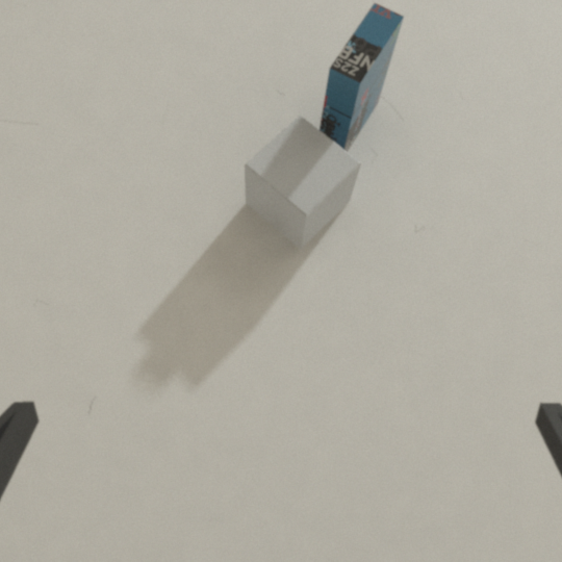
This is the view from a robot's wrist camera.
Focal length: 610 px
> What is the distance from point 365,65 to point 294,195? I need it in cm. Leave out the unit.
5.0
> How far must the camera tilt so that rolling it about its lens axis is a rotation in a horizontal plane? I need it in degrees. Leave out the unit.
21
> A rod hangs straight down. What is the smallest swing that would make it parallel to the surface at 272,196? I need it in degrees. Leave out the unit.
1
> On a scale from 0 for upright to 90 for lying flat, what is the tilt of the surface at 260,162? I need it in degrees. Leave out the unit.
90
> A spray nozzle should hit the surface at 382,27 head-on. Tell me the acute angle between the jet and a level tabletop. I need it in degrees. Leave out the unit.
90
